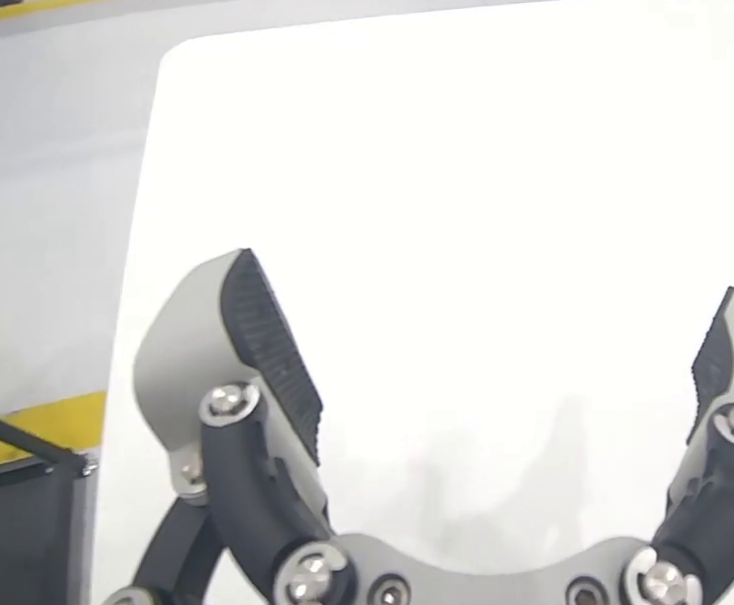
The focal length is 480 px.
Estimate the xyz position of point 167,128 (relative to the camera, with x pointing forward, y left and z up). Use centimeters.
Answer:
(32.8, 12.8, 11.2)

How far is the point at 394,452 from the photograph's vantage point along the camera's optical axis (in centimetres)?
20.7

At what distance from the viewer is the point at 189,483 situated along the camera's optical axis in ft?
0.306

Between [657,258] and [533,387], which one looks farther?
[657,258]

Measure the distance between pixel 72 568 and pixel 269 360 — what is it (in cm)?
100.6

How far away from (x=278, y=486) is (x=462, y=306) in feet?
0.555

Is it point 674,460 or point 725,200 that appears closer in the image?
point 674,460

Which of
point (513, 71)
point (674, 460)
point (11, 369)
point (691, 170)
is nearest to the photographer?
point (674, 460)

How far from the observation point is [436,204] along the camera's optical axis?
0.275 m

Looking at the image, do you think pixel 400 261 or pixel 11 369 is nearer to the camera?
pixel 400 261

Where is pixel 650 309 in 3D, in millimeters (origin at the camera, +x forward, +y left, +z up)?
(223, -146, -5)

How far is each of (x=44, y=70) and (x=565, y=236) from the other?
1.836m

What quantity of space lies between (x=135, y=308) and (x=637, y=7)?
0.469 m

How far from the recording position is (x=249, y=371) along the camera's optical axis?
9.8 cm

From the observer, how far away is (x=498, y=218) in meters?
0.265

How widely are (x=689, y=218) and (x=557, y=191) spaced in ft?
0.271

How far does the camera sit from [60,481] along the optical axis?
0.932 metres

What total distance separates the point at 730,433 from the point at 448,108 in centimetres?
29.8

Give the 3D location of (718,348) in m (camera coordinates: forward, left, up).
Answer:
(0.092, -0.077, -0.011)

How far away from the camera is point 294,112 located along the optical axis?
1.082 feet

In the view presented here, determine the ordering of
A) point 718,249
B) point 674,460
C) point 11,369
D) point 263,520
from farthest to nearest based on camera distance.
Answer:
point 11,369, point 718,249, point 674,460, point 263,520

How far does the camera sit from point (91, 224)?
4.223 feet

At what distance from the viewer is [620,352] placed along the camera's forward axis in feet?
0.703
